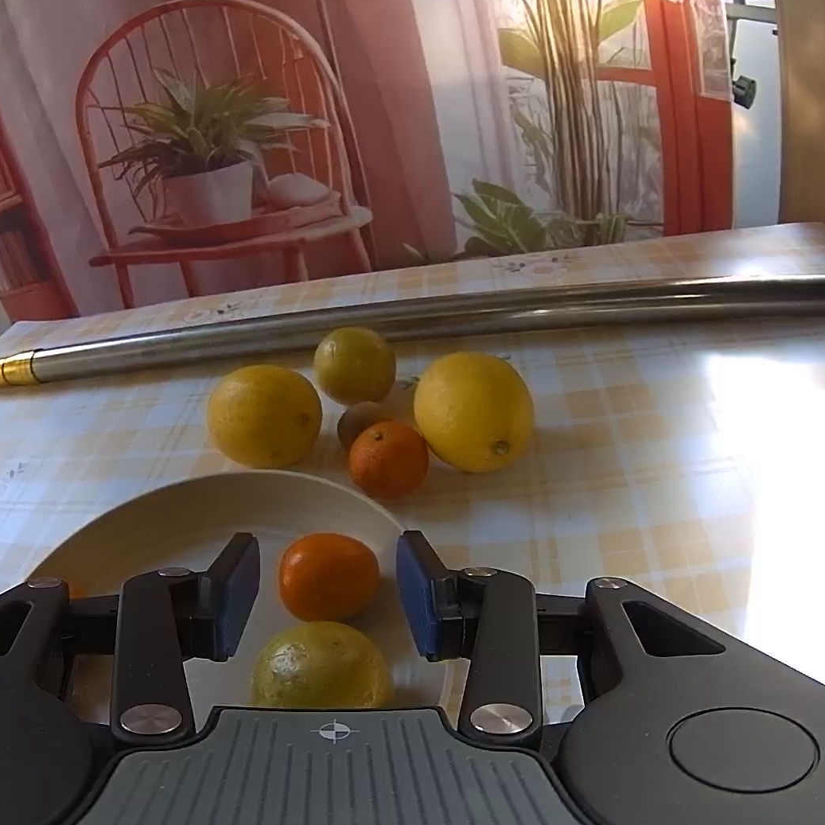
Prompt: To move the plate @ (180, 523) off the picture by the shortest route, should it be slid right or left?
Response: Left.

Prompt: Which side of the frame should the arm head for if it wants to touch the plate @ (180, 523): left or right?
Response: Left.

